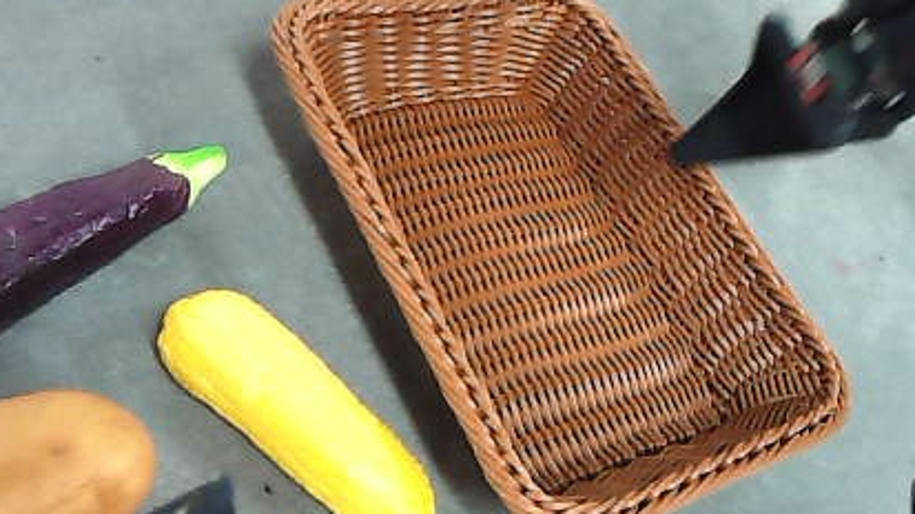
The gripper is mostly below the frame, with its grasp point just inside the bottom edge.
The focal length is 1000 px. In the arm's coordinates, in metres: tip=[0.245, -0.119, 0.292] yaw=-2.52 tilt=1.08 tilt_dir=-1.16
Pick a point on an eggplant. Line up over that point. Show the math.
Eggplant: pixel (7, 264)
Where the gripper would land: below the image
Offset right in the image ~ -0.143 m
Offset up in the image ~ 0.192 m
Image right, in the arm's axes = (cos(yaw), sin(yaw)) = (cos(-2.52), sin(-2.52)) = (-0.813, -0.582)
Image up, in the arm's axes = (-sin(yaw), cos(yaw)) = (0.582, -0.813)
Move = offset right * image right + offset up * image up = -0.143 * (-0.813, -0.582) + 0.192 * (0.582, -0.813) = (0.228, -0.073) m
Target = tip + move = (0.245, -0.119) + (0.228, -0.073) = (0.473, -0.192) m
Distance to move = sqrt(0.228**2 + (-0.073)**2) = 0.239 m
Already lined up (within 0.02 m)? 0.239 >= 0.02, so no
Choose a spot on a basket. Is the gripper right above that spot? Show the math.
Basket: pixel (557, 247)
Where the gripper would land: below the image
Offset right in the image ~ 0.089 m
Offset up in the image ~ 0.297 m
Image right, in the arm's axes = (cos(yaw), sin(yaw)) = (cos(-2.52), sin(-2.52)) = (-0.813, -0.582)
Image up, in the arm's axes = (-sin(yaw), cos(yaw)) = (0.582, -0.813)
Move = offset right * image right + offset up * image up = 0.089 * (-0.813, -0.582) + 0.297 * (0.582, -0.813) = (0.100, -0.293) m
Target = tip + move = (0.245, -0.119) + (0.100, -0.293) = (0.345, -0.412) m
Distance to move = sqrt(0.100**2 + (-0.293)**2) = 0.310 m
Lined up (within 0.02 m)? 0.310 >= 0.02, so no
